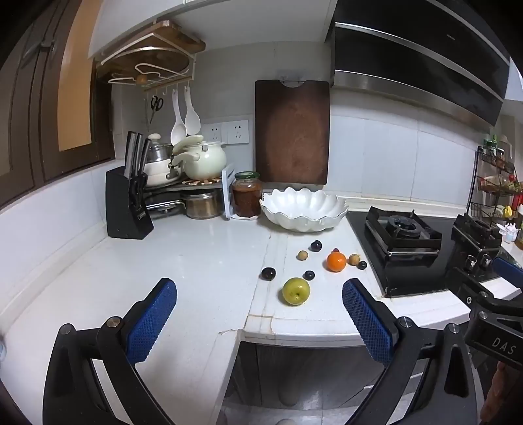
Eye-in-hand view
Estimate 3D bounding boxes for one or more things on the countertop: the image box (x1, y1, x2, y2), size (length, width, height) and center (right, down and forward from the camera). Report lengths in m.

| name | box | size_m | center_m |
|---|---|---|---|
| green apple | [282, 278, 310, 305] | [0.046, 0.027, 0.044] | [0.059, 0.141, 0.322] |

